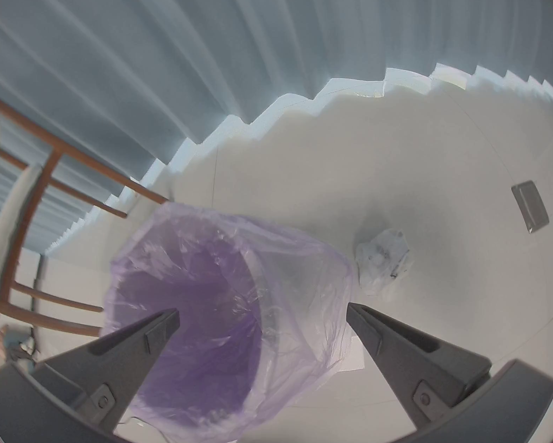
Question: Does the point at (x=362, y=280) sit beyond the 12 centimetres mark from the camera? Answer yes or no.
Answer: Yes.

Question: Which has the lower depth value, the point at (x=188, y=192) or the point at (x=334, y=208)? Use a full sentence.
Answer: Looking at the point at (x=188, y=192) and the point at (x=334, y=208), the camera sits closer to the point at (x=334, y=208).

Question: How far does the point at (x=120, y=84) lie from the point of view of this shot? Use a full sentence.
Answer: From where the picture was taken, the point at (x=120, y=84) is about 36.4 centimetres away.

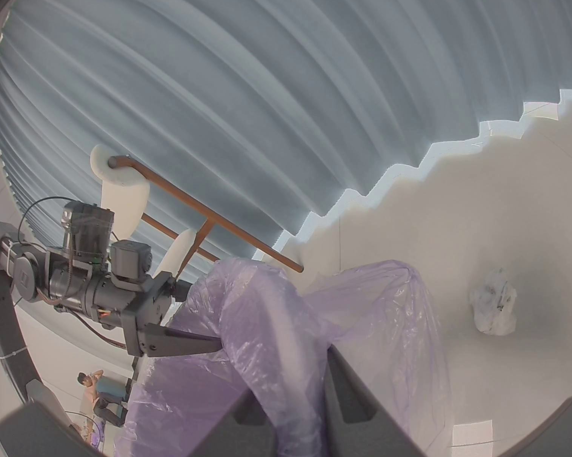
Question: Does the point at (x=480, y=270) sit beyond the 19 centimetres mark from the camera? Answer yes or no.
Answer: Yes.

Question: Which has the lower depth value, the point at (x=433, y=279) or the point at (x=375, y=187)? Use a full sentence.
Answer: Looking at the point at (x=433, y=279) and the point at (x=375, y=187), the camera sits closer to the point at (x=433, y=279).

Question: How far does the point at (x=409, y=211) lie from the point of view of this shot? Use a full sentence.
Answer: From where the picture was taken, the point at (x=409, y=211) is about 53.2 centimetres away.

